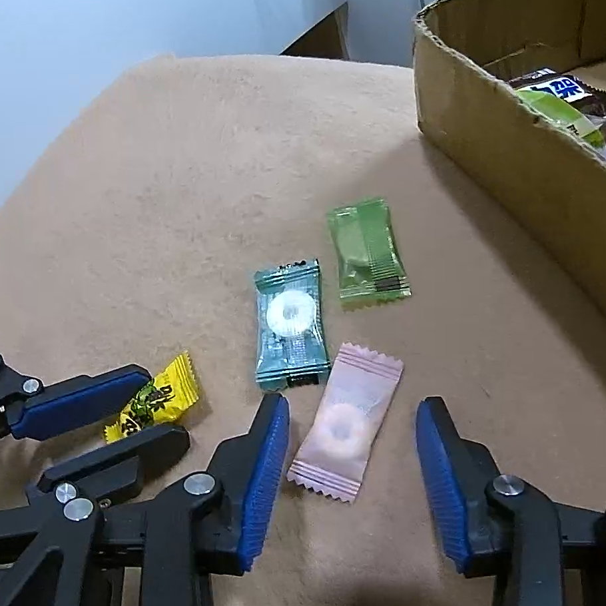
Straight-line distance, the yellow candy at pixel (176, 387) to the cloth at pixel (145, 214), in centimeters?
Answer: My estimate is 10.1 cm.
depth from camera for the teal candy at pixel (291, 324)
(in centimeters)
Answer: Roughly 14.0 cm from the viewpoint.
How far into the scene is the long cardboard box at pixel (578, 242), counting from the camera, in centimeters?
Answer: That's 11.2 cm.
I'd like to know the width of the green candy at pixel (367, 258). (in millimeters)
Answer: I'd put it at 22 mm.
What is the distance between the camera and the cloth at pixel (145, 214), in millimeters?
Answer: 187 mm or so.
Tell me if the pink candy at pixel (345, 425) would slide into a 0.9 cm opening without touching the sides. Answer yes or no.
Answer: No
